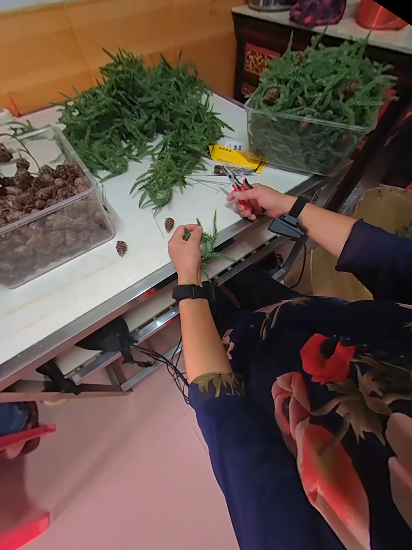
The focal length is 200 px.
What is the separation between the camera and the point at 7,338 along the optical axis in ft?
1.262

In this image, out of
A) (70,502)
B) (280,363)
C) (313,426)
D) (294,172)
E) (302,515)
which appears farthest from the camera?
(70,502)

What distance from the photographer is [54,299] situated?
42.7cm

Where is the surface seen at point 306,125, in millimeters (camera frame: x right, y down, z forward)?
(234, -348, 472)

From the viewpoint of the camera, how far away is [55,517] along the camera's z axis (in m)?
0.809

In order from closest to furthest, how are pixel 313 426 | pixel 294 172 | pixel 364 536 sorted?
pixel 364 536, pixel 313 426, pixel 294 172

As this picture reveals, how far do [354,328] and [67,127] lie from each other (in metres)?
0.919

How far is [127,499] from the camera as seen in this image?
931 mm

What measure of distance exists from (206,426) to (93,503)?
3.693ft

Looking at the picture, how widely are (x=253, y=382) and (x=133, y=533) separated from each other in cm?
119.3

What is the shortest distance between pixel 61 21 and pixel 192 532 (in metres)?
2.110

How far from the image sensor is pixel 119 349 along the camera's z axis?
53.1 centimetres

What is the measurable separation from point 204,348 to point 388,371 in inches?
8.67

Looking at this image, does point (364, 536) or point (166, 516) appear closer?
point (364, 536)

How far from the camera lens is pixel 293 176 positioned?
59.1 centimetres

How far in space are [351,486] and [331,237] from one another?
378mm

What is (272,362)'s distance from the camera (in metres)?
0.281

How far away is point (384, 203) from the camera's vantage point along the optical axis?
0.983 m

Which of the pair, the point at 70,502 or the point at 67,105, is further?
the point at 70,502

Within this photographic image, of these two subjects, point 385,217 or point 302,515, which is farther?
point 385,217

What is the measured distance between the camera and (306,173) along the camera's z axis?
0.579m

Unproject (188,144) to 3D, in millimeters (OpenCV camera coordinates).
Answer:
(-49, -364, 566)

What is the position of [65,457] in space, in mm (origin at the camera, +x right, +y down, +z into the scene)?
(-632, 822, 911)
